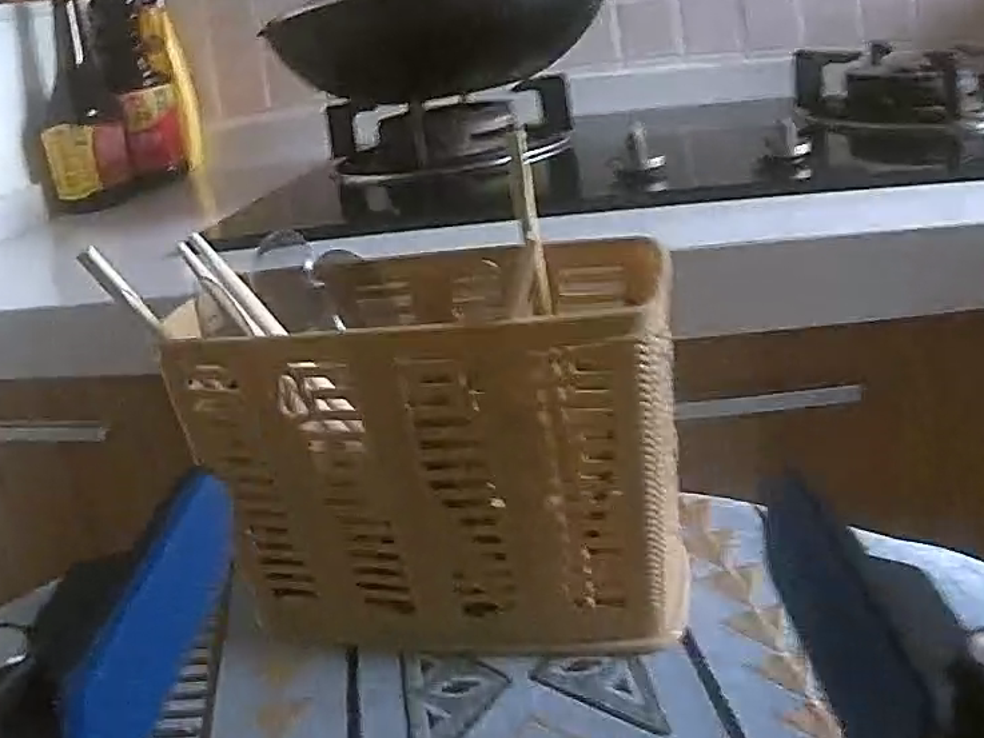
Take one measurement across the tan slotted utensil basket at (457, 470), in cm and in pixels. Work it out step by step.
Physical span ≈ 15.9 cm
Opposite edges: (412, 258), (436, 651)
Span in the image = sqrt((436 - 412)^2 + (651 - 258)^2) = 394 px
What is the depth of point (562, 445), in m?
0.263
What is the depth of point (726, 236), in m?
0.414
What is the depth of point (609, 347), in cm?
24.6
